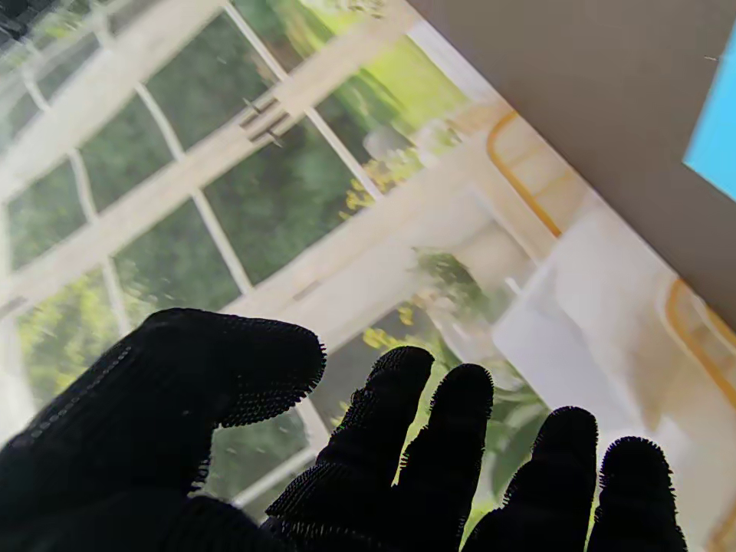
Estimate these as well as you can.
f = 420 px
Depth reading at point (461, 201)? Report lengths in inches.
=> 20.7in
What's the z-distance of point (318, 276) from the camera? Report lengths in inches.
=> 21.3in
From this vantage point, how far off is point (635, 274)? Report lengths in inches.
=> 18.0in
Would point (671, 435) be more than 8in from the camera in this shot? Return a boolean.
=> true
Which one is deeper in the image, point (627, 230) or point (242, 60)?
=> point (242, 60)
At what distance from the camera does point (583, 60) appear? Report lengths in inches.
=> 14.2in
